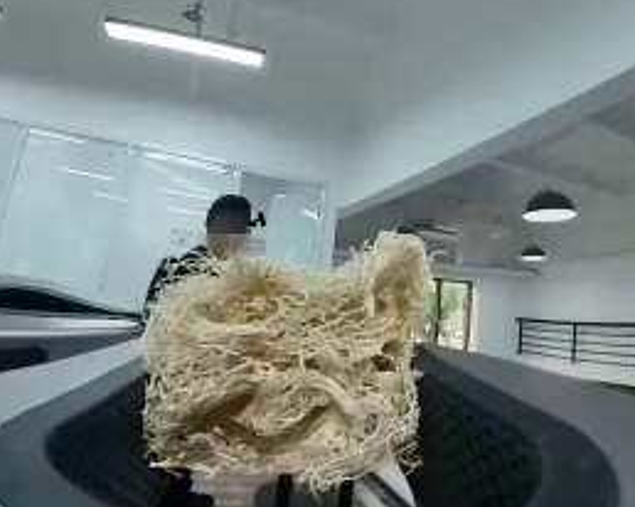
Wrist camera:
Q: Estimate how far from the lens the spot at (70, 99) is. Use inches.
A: 124.7 in
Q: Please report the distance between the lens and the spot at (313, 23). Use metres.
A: 2.956 m
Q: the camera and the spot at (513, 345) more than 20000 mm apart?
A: No
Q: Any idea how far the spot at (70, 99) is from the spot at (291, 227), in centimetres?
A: 271.6 cm
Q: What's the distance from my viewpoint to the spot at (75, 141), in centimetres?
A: 320.4 cm
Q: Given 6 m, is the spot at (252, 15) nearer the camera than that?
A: Yes
